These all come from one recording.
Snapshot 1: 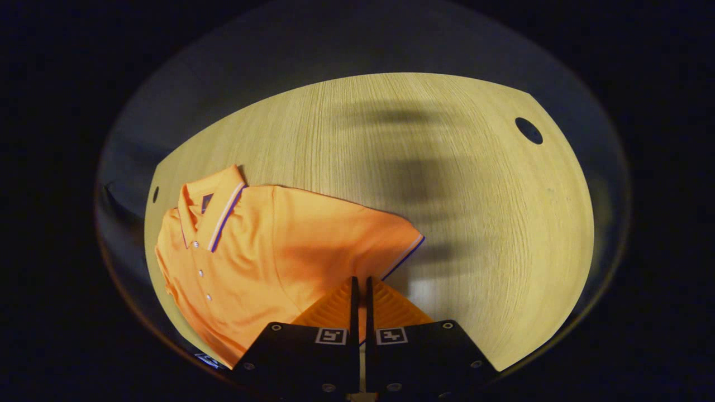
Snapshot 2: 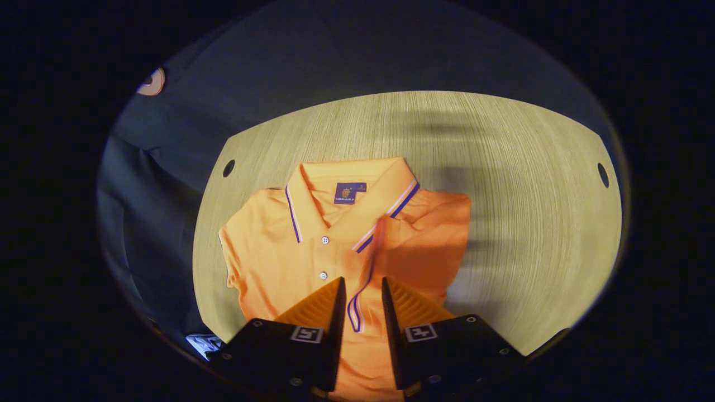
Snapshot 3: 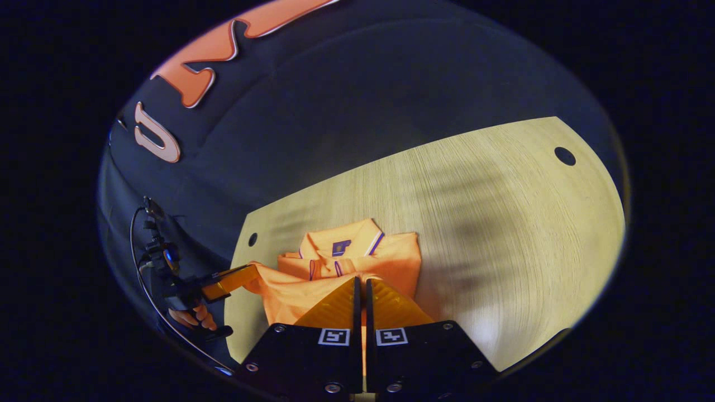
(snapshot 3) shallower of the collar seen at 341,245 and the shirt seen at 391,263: the shirt
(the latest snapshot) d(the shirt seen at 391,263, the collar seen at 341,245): 10.3 cm
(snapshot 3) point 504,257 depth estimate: 15.2 cm
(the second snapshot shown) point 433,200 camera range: 17.8 cm
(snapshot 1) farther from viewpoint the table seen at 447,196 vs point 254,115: point 254,115
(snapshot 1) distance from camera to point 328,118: 19.1 cm
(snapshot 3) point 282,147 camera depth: 33.0 cm
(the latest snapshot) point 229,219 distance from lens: 58.1 cm
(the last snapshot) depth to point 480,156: 25.1 cm
